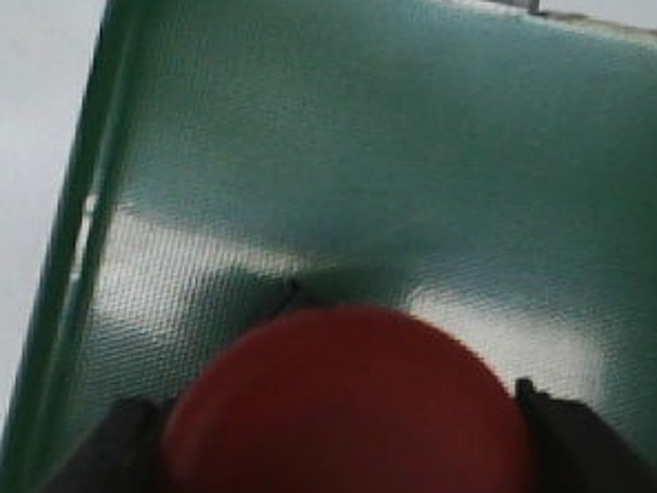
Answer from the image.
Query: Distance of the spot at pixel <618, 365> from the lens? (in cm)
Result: 19.4 centimeters
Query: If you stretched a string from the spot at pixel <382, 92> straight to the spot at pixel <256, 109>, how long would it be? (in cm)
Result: 2.3 centimeters
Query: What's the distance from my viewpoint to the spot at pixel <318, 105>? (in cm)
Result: 19.6 centimeters
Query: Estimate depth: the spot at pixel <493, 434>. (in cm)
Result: 11.1 centimeters
